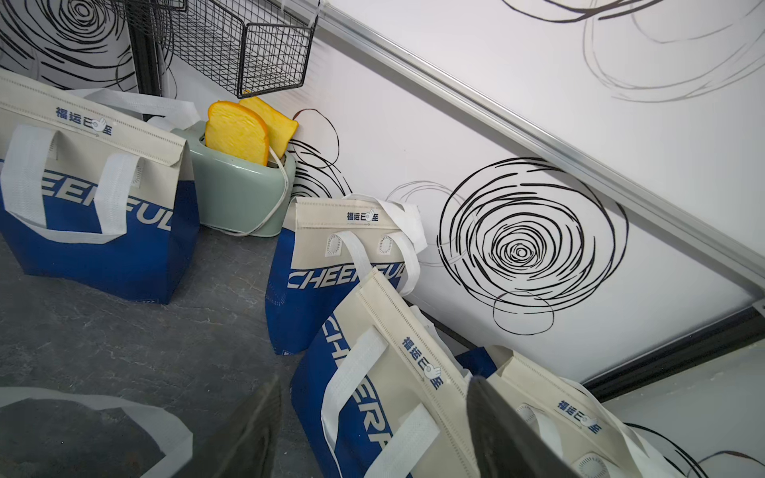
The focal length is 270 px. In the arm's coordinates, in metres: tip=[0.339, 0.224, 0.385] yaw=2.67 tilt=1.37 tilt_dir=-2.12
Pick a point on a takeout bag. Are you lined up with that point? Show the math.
Takeout bag: at (120, 247)
Going straight down, the gripper lands: below the picture
Error right in the picture ≈ -0.271 m
Error up in the picture ≈ 0.222 m
Picture right, in the arm's axes = (cos(yaw), sin(yaw)) = (cos(2.67), sin(2.67)) = (-0.891, 0.454)
Picture up, in the arm's axes = (-sin(yaw), cos(yaw)) = (-0.454, -0.891)
Move = error right · picture right + error up · picture up = -0.271 · (-0.891, 0.454) + 0.222 · (-0.454, -0.891) = (0.141, -0.321) m
New position = tip + move = (0.339, 0.224) + (0.141, -0.321) = (0.480, -0.097) m
Length of the move = √(0.141² + (-0.321)²) = 0.351 m
Lined up (within 0.02 m)? 0.351 ≥ 0.02, so no
